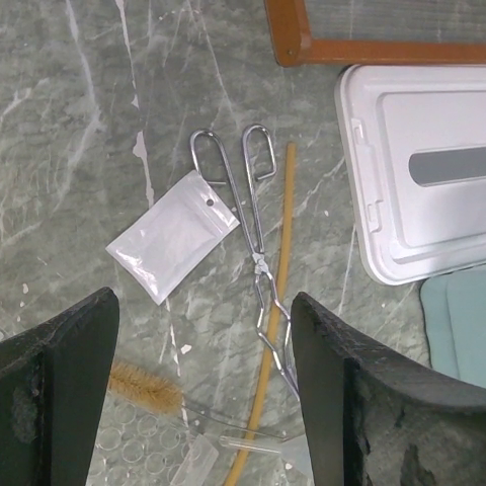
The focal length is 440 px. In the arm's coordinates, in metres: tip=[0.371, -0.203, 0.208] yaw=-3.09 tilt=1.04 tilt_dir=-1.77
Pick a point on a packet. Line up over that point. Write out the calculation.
Packet: pixel (173, 236)
Going straight down, the gripper lands at: (113, 293)
Gap right in the picture ≈ 0.044 m
Gap up in the picture ≈ 0.046 m
Picture right, in the arm's axes = (cos(yaw), sin(yaw)) = (cos(-3.09), sin(-3.09)) = (-0.999, -0.052)
Picture up, in the arm's axes = (-sin(yaw), cos(yaw)) = (0.052, -0.999)
Move = gap right × picture right + gap up × picture up = 0.044 × (-0.999, -0.052) + 0.046 × (0.052, -0.999) = (-0.042, -0.048) m
Goal = tip + move = (0.371, -0.203) + (-0.042, -0.048) = (0.329, -0.251) m
Distance to move = √((-0.042)² + (-0.048)²) = 0.064 m
Lined up already (within 0.02 m)? 0.064 ≥ 0.02, so no
